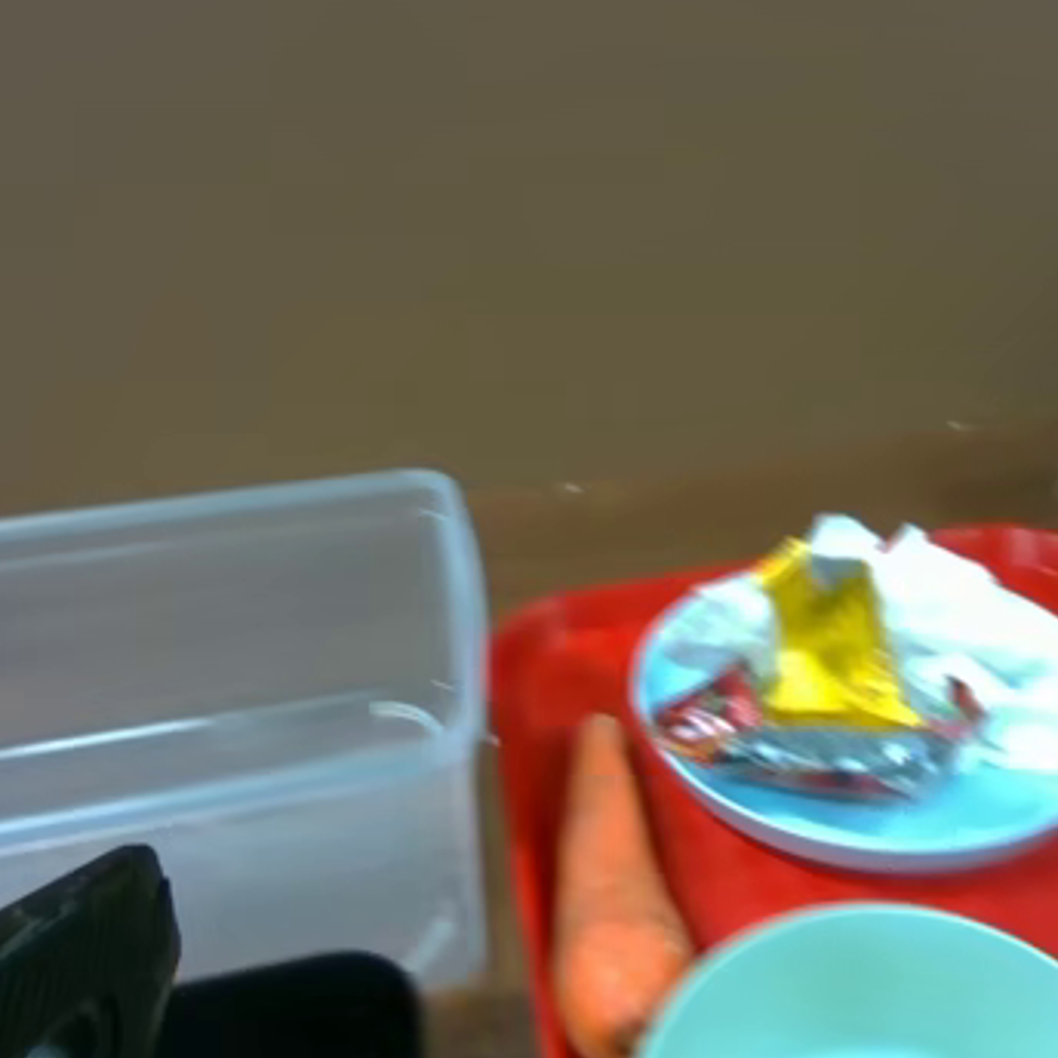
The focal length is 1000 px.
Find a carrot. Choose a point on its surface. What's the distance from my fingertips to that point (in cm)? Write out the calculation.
Where the fingertips would meet: pixel (655, 898), depth ≈ 9.5 cm
Carrot: pixel (619, 927), depth ≈ 26.6 cm
Forward = object depth - fingertip depth = 26.6 - 9.5 = 17.1 cm
Right of the fingertips ≈ -1.1 cm
Down from the fingertips ≈ 6.8 cm
Straight-line distance = sqrt(forward^2 + right^2 + down^2) = sqrt(17.1^2 + (-1.1)^2 + 6.8^2) = 18.4 cm
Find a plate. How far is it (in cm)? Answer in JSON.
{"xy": [994, 813], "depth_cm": 33.9}
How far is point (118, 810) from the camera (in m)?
0.230
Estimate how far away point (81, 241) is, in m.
0.496
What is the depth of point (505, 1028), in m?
0.287
